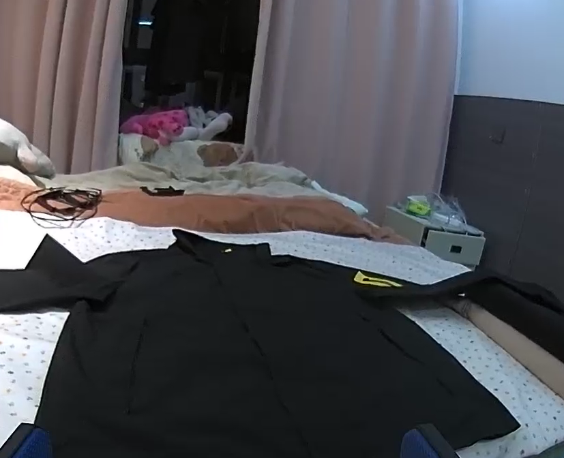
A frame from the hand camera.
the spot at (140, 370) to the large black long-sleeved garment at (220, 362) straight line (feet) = 0.4
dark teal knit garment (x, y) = Can't see any dark teal knit garment
